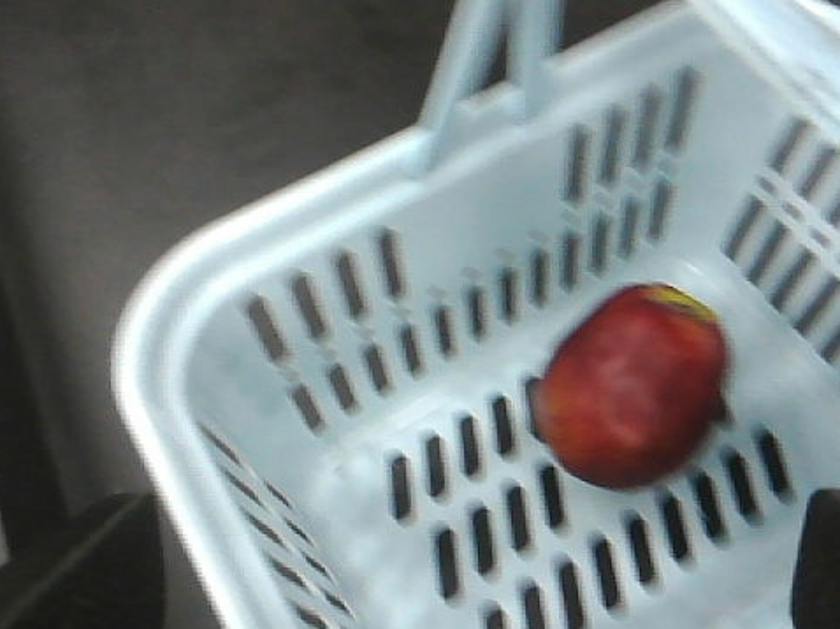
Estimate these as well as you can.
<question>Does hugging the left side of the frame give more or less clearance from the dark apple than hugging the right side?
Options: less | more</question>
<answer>more</answer>
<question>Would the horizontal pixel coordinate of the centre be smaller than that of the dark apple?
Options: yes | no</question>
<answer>yes</answer>
